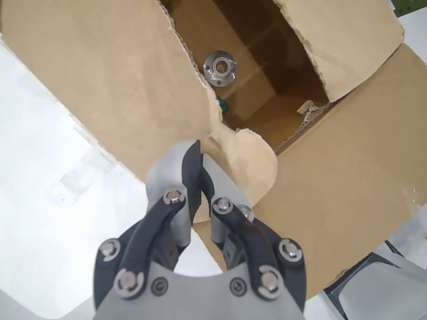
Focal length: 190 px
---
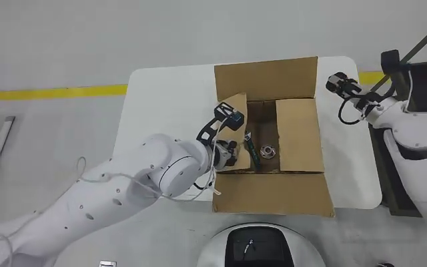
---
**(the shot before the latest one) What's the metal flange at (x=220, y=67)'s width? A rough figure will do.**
approximately 6 cm

